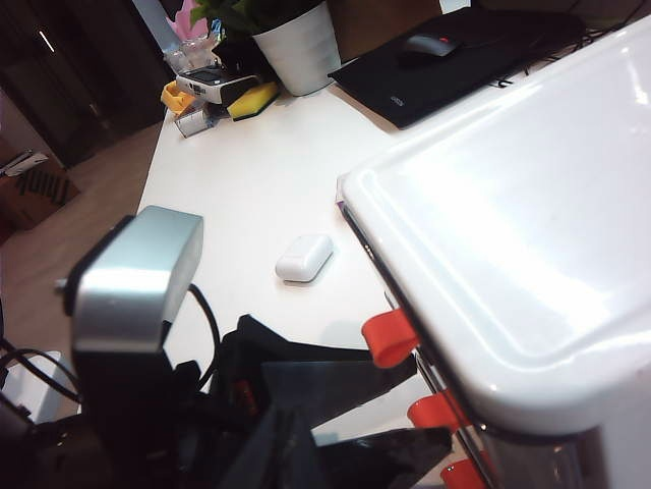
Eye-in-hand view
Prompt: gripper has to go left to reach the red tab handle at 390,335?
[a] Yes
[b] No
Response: b

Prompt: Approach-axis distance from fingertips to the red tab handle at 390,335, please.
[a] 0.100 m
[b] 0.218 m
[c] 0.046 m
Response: c

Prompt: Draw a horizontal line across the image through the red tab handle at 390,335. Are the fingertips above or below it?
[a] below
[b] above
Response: a

